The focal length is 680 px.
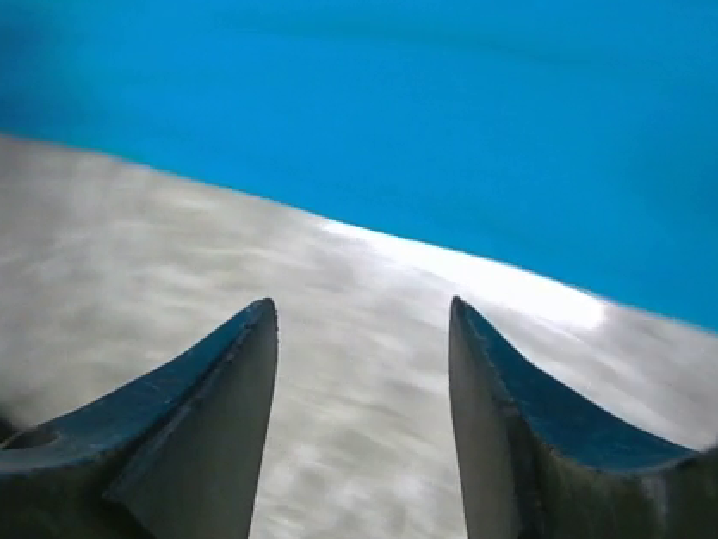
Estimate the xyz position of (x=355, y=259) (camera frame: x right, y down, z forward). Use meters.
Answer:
(-0.001, -0.005, 0.298)

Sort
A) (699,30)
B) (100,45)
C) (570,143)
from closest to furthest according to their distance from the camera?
(699,30) → (570,143) → (100,45)

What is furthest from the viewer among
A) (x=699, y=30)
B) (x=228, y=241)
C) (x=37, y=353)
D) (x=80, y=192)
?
(x=37, y=353)

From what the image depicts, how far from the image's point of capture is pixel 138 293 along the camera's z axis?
1.275 ft

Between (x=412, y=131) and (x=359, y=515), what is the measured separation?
179mm

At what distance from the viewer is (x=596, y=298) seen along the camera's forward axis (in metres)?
0.241

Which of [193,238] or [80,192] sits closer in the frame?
[193,238]

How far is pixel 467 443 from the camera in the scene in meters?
0.110

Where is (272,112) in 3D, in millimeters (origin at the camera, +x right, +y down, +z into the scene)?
(-39, -71, 306)

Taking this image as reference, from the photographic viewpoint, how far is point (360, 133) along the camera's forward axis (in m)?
0.282

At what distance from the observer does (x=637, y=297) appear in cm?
23.1

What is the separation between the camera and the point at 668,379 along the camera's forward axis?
231mm

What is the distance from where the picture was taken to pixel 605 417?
0.278 ft

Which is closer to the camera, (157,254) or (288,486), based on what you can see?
(288,486)

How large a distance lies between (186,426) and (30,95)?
1.267 feet

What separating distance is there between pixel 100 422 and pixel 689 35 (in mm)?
206

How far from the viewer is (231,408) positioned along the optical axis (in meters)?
0.109

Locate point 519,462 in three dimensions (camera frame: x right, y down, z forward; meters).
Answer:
(0.016, 0.020, 0.070)

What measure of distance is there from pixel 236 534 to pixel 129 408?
0.038 meters

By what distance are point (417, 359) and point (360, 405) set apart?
40mm

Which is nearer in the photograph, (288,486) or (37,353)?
(288,486)

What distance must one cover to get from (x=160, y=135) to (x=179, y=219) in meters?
0.045

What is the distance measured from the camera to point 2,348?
1.592 feet
